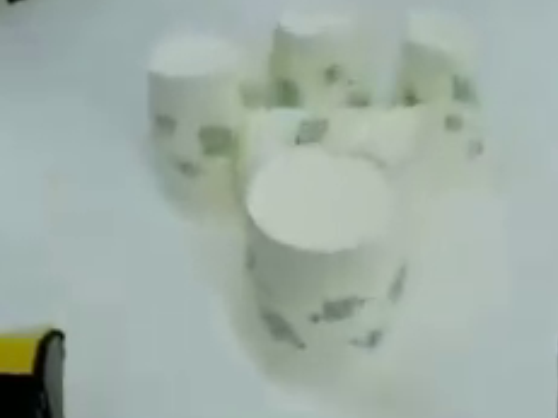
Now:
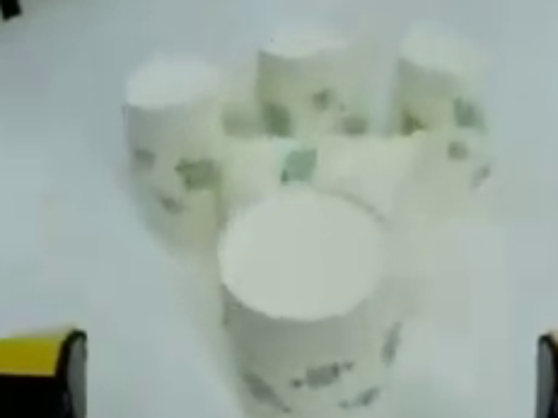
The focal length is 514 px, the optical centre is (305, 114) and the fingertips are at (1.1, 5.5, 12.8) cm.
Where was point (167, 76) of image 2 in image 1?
[189, 48]
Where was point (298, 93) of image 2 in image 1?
[309, 68]
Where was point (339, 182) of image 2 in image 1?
[349, 146]
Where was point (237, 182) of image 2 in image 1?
[251, 150]
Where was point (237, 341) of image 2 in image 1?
[259, 283]
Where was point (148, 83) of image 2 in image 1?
[171, 54]
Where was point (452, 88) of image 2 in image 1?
[451, 65]
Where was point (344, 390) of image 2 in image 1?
[356, 326]
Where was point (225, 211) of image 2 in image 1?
[243, 173]
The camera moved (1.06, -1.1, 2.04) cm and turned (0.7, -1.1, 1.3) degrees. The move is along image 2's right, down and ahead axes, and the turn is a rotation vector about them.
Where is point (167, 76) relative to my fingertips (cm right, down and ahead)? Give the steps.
In image 1: (189, 48)
Lens distortion: small
Corrected for the turn = (189, 48) rotated by (-0.7, 1.1, -1.3) degrees = (198, 57)
Parallax in x = 198 - 167 = 31 px
Pixels from centre = 198 - 305 = -107 px
Depth = (focal length * move right - pixels from centre * move ahead) / parallax = (514 * 1.06 - (-107) * 2.04) / 31 = (544.84 - (-218.28)) / 31 = 763.12 / 31 = 24.6 cm
Right of the camera ~ -6.8 cm
Down from the camera ~ -1.9 cm
Offset = (right, down, depth) - fingertips = (-6.8, -1.9, 24.6) - (1.1, 5.5, 12.8) = (-7.9, -7.4, 11.8) cm
Would the fingertips close on that exact spot? no
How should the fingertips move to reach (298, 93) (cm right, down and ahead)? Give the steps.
In image 1: (309, 68)
Lens distortion: small
Corrected for the turn = (309, 68) rotated by (-0.7, 1.1, -1.3) degrees = (318, 74)
Parallax in x = 318 - 298 = 20 px
Pixels from centre = 318 - 305 = 13 px
Depth = (focal length * move right - pixels from centre * move ahead) / parallax = (514 * 1.06 - 13 * 2.04) / 20 = (544.84 - 26.52) / 20 = 518.32 / 20 = 25.9 cm
Right of the camera = (x - centre x) * depth / focal length = (298 - 305) * 25.9 / 514 = -0.4 cm
Down from the camera = (y - centre y) * depth / focal length = (93 - 114) * 25.9 / 514 = -1.1 cm
Offset = (right, down, depth) - fingertips = (-0.4, -1.1, 25.9) - (1.1, 5.5, 12.8) = (-1.5, -6.6, 13.1) cm
Would the fingertips close on that exact spot? no
